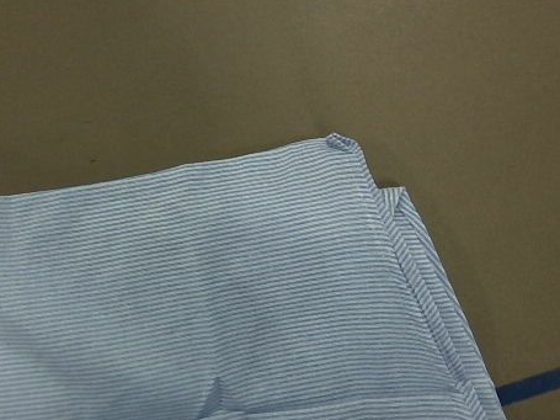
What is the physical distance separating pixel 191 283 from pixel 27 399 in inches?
4.11

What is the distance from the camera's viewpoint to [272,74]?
30.2 centimetres

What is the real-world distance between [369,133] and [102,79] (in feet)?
0.481

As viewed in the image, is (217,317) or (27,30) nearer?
(217,317)

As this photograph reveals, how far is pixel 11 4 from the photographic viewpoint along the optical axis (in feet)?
1.032

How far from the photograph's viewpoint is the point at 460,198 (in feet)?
0.956

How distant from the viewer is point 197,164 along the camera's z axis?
291 millimetres

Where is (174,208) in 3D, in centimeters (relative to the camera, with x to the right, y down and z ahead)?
(-5.4, -0.1, 28.8)

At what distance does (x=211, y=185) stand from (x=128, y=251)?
0.178 feet

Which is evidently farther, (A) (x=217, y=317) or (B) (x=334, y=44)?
(B) (x=334, y=44)

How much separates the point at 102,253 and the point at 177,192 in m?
0.050

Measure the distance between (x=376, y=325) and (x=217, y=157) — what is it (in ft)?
0.393

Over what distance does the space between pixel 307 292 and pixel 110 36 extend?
0.571ft

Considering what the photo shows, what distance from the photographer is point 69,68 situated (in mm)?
310

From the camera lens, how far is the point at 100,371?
28.5 cm

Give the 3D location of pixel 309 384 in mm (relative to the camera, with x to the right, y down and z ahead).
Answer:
(15, 88, 285)

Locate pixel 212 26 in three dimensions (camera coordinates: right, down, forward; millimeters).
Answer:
(-36, -98, 306)

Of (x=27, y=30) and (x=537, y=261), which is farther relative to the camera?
(x=27, y=30)

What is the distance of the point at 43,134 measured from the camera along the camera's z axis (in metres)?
0.310

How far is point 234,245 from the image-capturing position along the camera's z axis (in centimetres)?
28.3

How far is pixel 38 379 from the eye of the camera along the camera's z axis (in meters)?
0.286
